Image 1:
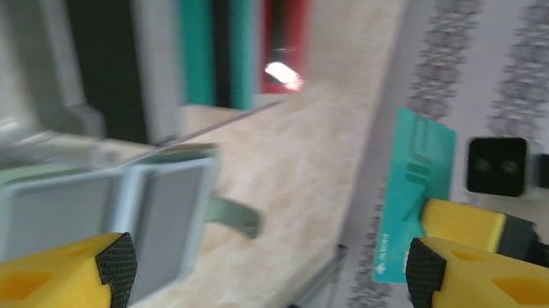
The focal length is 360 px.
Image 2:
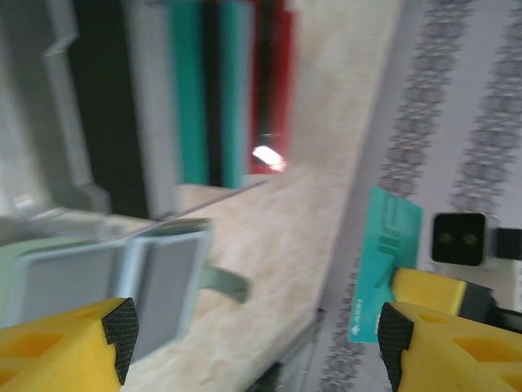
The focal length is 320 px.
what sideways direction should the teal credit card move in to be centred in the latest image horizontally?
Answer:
left
